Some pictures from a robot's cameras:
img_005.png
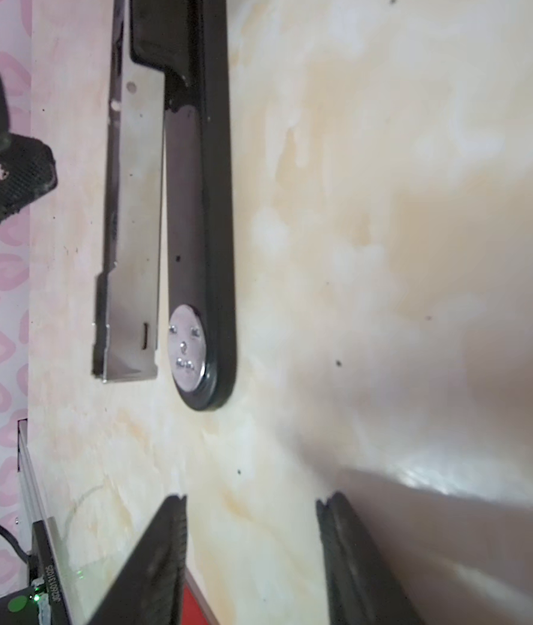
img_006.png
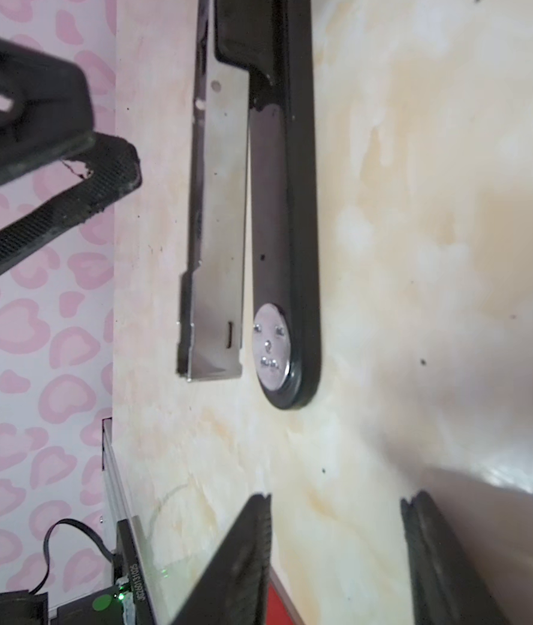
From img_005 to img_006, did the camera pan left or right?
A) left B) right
A) left
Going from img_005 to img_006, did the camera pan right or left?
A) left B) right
A) left
